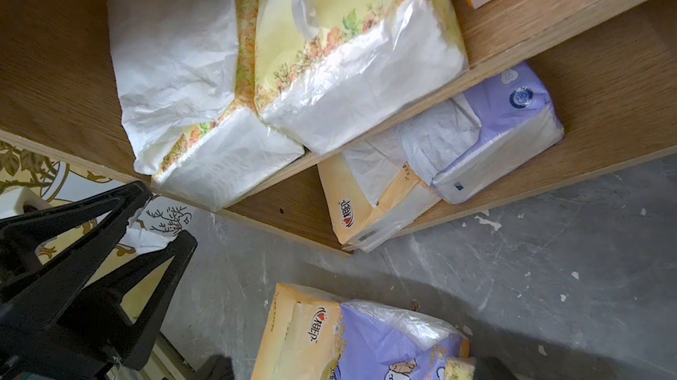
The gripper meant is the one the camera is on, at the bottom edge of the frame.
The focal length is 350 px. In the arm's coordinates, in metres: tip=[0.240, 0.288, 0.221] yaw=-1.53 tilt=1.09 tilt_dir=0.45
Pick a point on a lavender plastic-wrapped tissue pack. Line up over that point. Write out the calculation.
Lavender plastic-wrapped tissue pack: at (385, 379)
Going straight down, the gripper lands at: (533, 377)
Gap right in the picture: about -0.089 m
Gap up in the picture: about -0.002 m
Picture right, in the arm's axes = (cos(yaw), sin(yaw)) = (cos(-1.53), sin(-1.53)) = (0.041, -0.999)
Picture up, in the arm's axes = (-sin(yaw), cos(yaw)) = (0.999, 0.041)
Move = gap right * picture right + gap up * picture up = -0.089 * (0.041, -0.999) + (-0.002) * (0.999, 0.041) = (-0.006, 0.089) m
New position = tip + move = (0.240, 0.288) + (-0.006, 0.089) = (0.234, 0.377) m
Length of the move = sqrt((-0.006)^2 + 0.089^2) = 0.089 m
Lined up before the move (within 0.02 m)? 0.089 >= 0.02, so no
